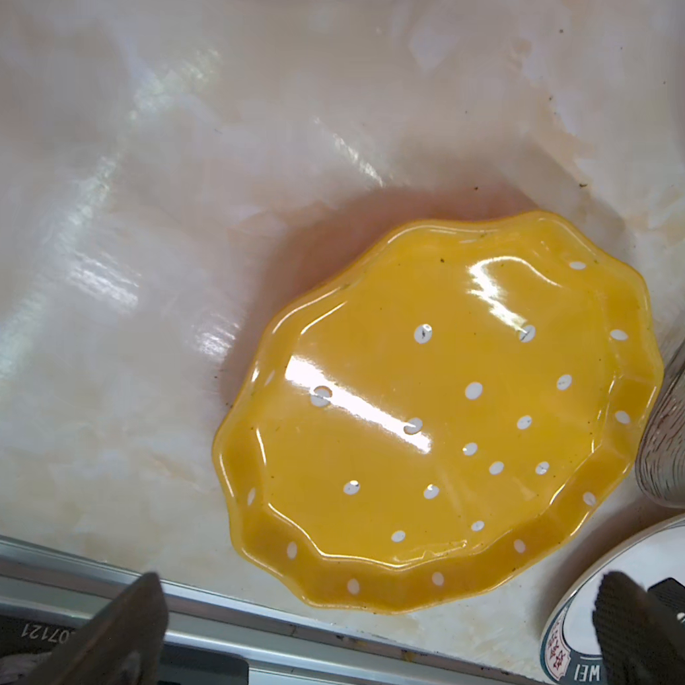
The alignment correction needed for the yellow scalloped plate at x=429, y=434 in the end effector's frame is 2.4 cm right and 4.1 cm down.
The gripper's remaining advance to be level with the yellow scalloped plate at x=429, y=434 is 10.3 cm.
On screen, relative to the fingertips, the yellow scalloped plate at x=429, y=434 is higher.
